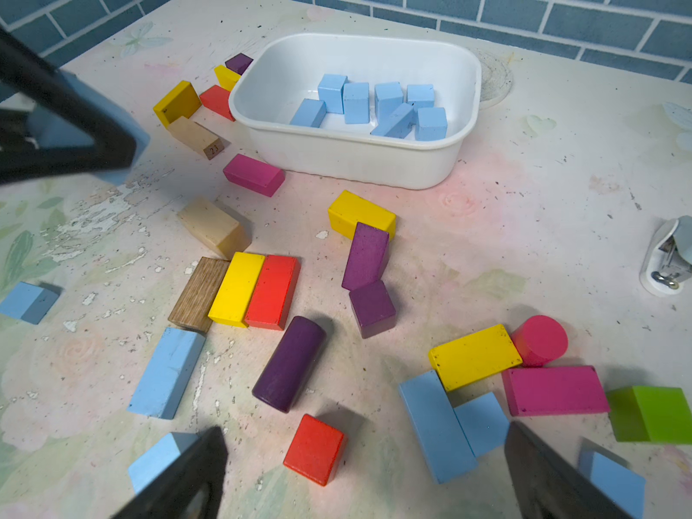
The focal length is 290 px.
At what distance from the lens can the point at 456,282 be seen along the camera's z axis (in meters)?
0.254

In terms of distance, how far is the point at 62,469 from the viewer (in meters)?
0.213

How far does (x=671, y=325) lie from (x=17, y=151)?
1.301 ft

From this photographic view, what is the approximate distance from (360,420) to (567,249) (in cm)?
23.2

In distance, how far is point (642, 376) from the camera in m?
0.203

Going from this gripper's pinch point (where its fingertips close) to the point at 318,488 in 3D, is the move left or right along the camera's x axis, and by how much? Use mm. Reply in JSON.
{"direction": "left", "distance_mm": 23}

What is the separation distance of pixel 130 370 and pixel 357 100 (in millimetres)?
340

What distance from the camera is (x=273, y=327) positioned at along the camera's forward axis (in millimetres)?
243

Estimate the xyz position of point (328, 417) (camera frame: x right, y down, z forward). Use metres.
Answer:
(-0.013, 0.108, 0.211)

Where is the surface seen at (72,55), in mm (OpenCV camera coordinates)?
(-486, -338, 555)

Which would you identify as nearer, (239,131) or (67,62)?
(239,131)

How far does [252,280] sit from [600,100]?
0.462 metres

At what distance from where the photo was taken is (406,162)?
275 mm

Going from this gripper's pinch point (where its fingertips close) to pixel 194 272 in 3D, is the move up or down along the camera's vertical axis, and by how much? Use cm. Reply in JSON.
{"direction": "up", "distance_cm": 4.2}

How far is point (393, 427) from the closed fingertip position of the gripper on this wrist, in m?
0.128

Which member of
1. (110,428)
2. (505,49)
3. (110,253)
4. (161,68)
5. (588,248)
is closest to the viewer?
(110,428)

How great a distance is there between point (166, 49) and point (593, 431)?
0.720 m

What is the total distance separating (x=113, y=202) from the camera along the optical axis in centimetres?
34.3

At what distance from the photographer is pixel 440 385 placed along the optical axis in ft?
0.656

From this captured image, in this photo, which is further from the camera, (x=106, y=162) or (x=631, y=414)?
(x=631, y=414)

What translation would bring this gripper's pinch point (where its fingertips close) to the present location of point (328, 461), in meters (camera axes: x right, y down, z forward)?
(-0.015, 0.060, 0.080)

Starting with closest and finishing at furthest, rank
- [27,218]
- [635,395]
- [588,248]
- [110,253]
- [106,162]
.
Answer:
[106,162] < [635,395] < [588,248] < [110,253] < [27,218]

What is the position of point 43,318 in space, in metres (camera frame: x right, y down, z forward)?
(-0.274, 0.051, 0.275)

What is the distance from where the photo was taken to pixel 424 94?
34.4 centimetres

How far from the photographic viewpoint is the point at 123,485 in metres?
0.204

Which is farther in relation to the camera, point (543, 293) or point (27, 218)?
point (27, 218)

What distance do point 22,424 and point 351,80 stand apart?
1.472 feet
